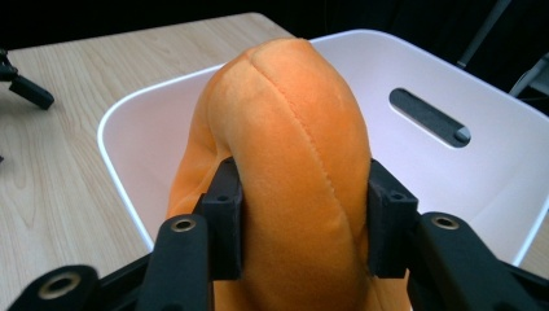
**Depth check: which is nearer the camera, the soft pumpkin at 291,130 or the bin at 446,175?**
the soft pumpkin

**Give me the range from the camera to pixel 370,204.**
7.8 cm

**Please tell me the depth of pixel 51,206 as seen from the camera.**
25.8 cm

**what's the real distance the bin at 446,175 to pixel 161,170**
24.4 cm

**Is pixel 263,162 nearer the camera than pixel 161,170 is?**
yes

